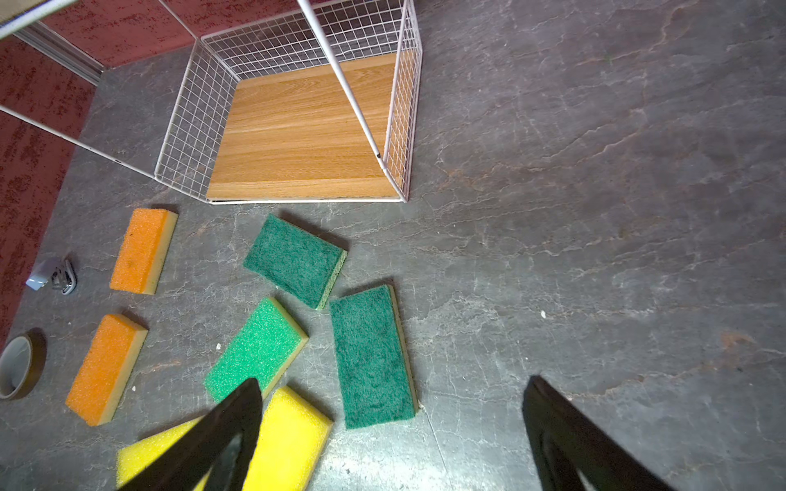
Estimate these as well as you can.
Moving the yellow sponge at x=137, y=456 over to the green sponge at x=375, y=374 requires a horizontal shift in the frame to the right.
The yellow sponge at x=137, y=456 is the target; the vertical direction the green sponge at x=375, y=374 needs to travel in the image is down.
